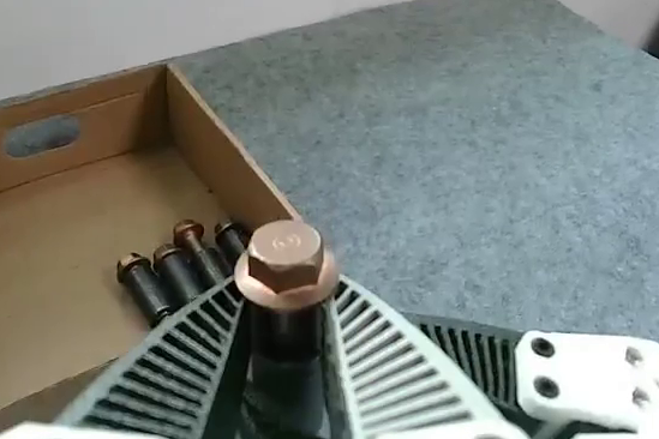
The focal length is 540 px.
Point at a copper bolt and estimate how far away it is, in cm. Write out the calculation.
Pixel: (286, 271)
Endpoints: (286, 221), (286, 310)
Size in pixels = 310 - 221 = 89 px
Real size: about 1.9 cm
Distance from the camera = focal length * real size / size in pixels = 540 * 1.9 / 89 = 11.5 cm
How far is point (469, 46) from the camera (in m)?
0.535
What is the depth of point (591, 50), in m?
0.565
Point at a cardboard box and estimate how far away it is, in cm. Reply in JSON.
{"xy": [25, 312], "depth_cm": 30.9}
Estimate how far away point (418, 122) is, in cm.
44.1
